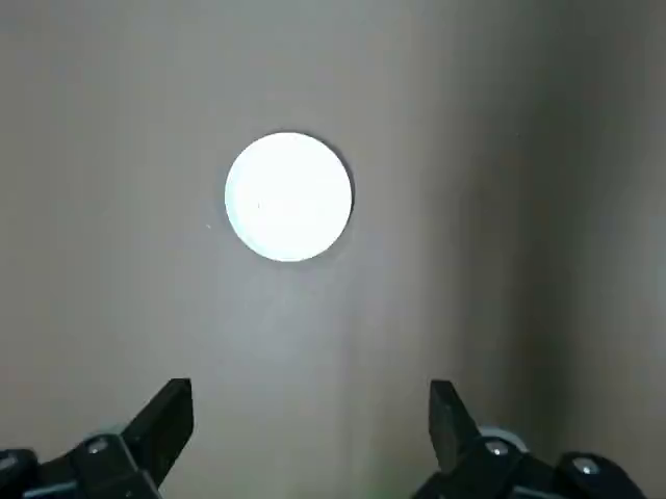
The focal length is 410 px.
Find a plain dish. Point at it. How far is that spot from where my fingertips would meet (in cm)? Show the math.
Where the fingertips would meet: at (313, 386), depth ≈ 15.6 cm
Plain dish: at (288, 197), depth ≈ 59.1 cm
Ahead = object depth − fingertip depth = 59.1 − 15.6 = 43.5 cm
Right of the fingertips ≈ -5.9 cm
Down from the fingertips ≈ -13.6 cm
Distance = √(ahead² + right² + down²) = √(43.5² + (-5.9)² + (-13.6)²) = 46.0 cm
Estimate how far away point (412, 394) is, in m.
0.632
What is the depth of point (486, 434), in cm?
10.9
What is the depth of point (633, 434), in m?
0.617
